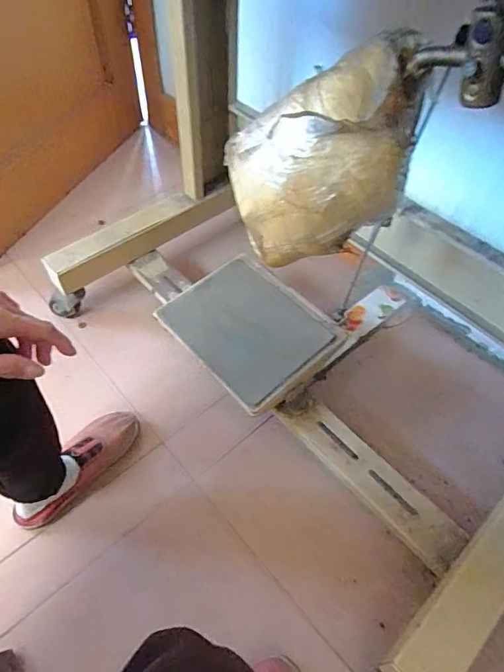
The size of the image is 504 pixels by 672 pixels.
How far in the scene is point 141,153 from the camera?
1355 millimetres

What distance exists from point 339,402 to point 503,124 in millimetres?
560

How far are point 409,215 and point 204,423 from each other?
49.5 cm

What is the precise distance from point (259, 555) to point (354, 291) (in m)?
0.632

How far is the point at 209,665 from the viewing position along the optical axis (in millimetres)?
293

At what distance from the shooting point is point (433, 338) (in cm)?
98.2

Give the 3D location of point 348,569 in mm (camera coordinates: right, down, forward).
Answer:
(139, 334, 653)

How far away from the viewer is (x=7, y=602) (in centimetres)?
64.3

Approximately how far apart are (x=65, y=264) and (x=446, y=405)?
77.1 cm

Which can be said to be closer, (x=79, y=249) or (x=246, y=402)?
(x=246, y=402)

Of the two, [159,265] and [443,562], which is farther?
[159,265]

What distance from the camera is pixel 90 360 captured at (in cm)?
88.8

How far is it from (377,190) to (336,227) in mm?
39

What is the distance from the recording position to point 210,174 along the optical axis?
1.024 meters

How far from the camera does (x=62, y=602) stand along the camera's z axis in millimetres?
640

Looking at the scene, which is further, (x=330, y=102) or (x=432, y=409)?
(x=432, y=409)

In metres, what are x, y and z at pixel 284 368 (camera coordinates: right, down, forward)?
(0.053, 0.052, 0.732)

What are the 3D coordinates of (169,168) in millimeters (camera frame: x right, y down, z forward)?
(-281, -570, 1558)

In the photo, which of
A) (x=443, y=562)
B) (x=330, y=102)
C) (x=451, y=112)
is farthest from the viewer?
(x=451, y=112)

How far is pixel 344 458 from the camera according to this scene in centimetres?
70.9

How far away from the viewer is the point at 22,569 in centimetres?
66.9

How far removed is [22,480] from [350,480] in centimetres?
46.8

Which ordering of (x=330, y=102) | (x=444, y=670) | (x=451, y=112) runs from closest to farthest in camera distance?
(x=330, y=102), (x=444, y=670), (x=451, y=112)
